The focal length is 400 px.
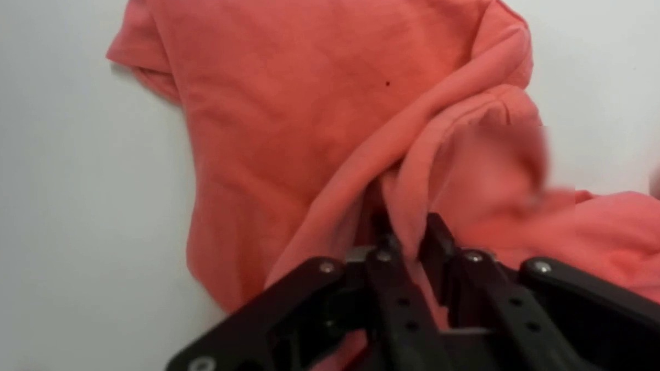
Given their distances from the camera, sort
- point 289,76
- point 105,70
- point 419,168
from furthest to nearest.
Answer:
point 105,70, point 289,76, point 419,168

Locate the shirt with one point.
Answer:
[411, 197]

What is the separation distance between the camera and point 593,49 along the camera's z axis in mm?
207

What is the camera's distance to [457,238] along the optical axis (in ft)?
0.576

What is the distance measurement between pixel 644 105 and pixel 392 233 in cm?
17.1

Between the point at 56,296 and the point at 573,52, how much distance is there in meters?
0.302

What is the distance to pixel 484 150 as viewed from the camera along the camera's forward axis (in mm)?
162

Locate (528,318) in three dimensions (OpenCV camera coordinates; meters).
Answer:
(0.045, 0.030, 0.091)

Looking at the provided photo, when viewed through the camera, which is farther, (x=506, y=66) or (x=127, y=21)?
(x=127, y=21)

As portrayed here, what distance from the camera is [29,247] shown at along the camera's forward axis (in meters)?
0.212

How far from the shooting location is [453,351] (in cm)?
8.8

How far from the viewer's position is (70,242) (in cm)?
21.3

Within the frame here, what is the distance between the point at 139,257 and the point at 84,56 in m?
0.104

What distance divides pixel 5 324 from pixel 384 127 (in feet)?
0.759

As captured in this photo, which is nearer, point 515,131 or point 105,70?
point 515,131

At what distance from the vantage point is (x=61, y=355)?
226 millimetres

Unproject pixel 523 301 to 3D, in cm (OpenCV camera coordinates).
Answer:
(4.7, 2.8, 9.7)

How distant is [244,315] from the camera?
9.9 centimetres
